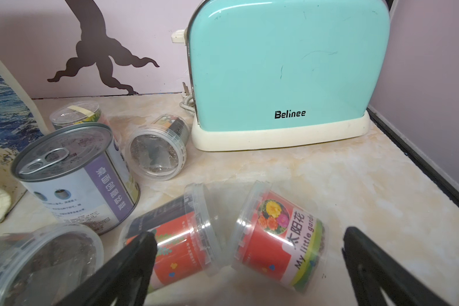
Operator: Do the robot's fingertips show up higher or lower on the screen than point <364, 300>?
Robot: Higher
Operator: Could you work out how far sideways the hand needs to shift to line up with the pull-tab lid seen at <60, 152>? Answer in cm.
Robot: Left by 17.8 cm
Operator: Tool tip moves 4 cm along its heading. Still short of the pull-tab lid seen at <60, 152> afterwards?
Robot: Yes
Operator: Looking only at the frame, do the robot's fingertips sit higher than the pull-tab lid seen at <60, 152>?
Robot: No
